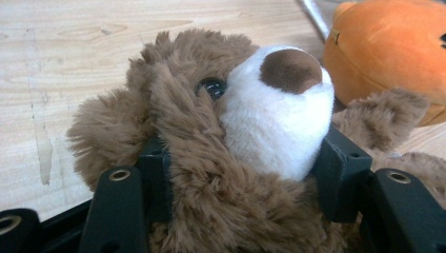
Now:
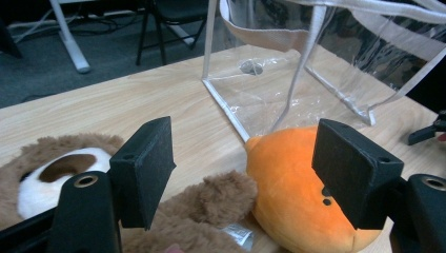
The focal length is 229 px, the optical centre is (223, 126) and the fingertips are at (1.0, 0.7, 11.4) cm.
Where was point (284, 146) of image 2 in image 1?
[391, 3]
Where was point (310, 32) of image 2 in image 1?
out of view
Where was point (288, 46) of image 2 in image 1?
out of view
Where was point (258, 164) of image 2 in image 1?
[353, 20]
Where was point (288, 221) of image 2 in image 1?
[390, 63]
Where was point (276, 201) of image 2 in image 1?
[377, 46]
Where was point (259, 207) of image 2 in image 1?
[348, 58]
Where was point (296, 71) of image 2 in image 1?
out of view
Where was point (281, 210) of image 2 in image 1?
[383, 53]
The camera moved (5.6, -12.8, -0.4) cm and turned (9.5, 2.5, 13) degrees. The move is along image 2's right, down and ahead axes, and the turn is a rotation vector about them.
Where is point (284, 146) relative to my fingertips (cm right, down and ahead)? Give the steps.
In image 1: (391, 3)
Lens distortion: small
With the camera's turn undone = (391, 3) rotated by (-9.5, -2.5, -13) degrees = (339, 22)
Shift in y = 22 - 146 = -124 px
Pixels from centre = 22 - 126 = -104 px
Depth = (focal length * move down - pixels from centre * move ahead) / shift = (229 * (-12.8) - (-104) * (-0.4)) / (-124) = (-2931.2 - 41.6) / (-124) = -2972.8 / (-124) = 24.0 cm
Right of the camera = (x - centre x) * depth / focal length = (284 - 223) * 24.0 / 229 = 6.4 cm
Down from the camera = (y - centre y) * depth / focal length = (146 - 126) * 24.0 / 229 = 2.1 cm
From the fingertips = (right, down, depth) - fingertips = (6.4, 2.1, 24.0) - (1.0, 0.7, 11.4) = (5.4, 1.4, 12.6) cm
Between the fingers? no
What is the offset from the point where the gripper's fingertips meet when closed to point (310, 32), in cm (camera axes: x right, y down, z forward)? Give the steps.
In image 1: out of view, so can't triangulate
Depth by eye: about 20.5 cm
Right of the camera = (x - centre x) * depth / focal length = (310 - 223) * 20.5 / 229 = 7.8 cm
Down from the camera = (y - centre y) * depth / focal length = (32 - 126) * 20.5 / 229 = -8.4 cm
From the fingertips = (right, down, depth) - fingertips = (7.8, -8.4, 20.5) - (1.0, 0.7, 11.4) = (6.8, -9.1, 9.1) cm
Between the fingers? no
